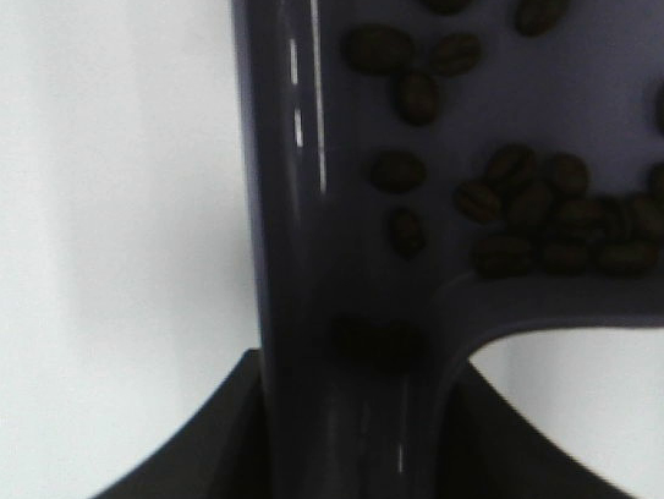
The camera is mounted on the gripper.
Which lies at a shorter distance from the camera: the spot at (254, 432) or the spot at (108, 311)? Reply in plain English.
The nearer to the camera, of the spot at (254, 432) and the spot at (108, 311), is the spot at (254, 432).
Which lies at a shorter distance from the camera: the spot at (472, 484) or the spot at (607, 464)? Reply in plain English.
The nearer to the camera, of the spot at (472, 484) and the spot at (607, 464), is the spot at (472, 484).
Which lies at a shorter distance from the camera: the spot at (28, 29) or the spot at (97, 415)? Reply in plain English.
The nearer to the camera, of the spot at (28, 29) and the spot at (97, 415), is the spot at (28, 29).
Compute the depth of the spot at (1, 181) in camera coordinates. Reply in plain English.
In this image, the depth of the spot at (1, 181) is roughly 15.5 centimetres.
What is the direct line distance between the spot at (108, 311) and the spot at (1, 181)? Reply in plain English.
The distance separating the spot at (108, 311) and the spot at (1, 181) is roughly 4.2 centimetres.
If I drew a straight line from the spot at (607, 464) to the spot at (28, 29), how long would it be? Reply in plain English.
The direct distance between the spot at (607, 464) and the spot at (28, 29) works out to 18.8 centimetres.
